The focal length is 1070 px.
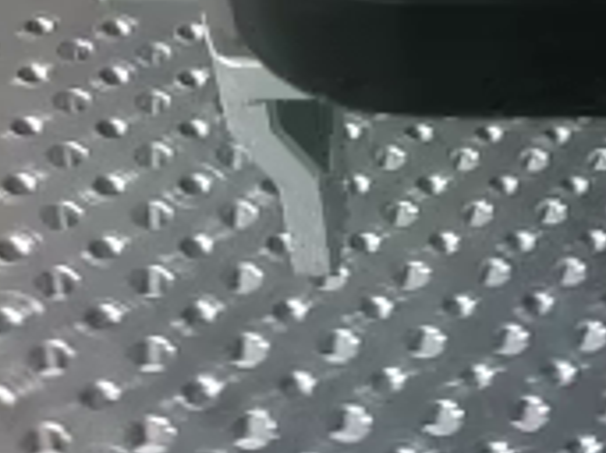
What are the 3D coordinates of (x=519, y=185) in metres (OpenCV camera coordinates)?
(0.057, -0.011, 0.281)

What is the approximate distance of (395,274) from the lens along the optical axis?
25.8 centimetres

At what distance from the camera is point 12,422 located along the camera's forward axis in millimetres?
226

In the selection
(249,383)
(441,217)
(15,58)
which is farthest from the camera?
(15,58)

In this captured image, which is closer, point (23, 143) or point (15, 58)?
point (23, 143)

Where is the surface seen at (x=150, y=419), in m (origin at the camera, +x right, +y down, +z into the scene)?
(-0.031, 0.039, 0.228)

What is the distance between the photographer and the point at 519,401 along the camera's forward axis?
0.236 m

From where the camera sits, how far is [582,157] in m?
0.291

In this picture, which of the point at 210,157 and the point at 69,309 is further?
the point at 210,157

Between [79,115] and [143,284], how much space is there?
0.056 meters

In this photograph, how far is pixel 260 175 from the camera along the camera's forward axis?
27.6cm

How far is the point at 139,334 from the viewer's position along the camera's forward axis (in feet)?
0.793

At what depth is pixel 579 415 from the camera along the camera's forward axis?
0.235 m

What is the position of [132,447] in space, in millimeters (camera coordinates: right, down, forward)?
(-33, 44, 223)

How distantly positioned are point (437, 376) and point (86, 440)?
74 millimetres

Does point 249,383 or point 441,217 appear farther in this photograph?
point 441,217

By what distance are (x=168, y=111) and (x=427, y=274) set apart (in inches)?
3.25

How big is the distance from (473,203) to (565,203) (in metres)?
0.025

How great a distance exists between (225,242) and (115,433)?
0.181 ft

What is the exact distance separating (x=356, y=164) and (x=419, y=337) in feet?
0.186

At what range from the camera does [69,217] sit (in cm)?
26.6

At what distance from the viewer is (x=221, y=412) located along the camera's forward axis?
0.230 metres

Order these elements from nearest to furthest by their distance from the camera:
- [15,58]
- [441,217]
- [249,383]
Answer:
[249,383], [441,217], [15,58]
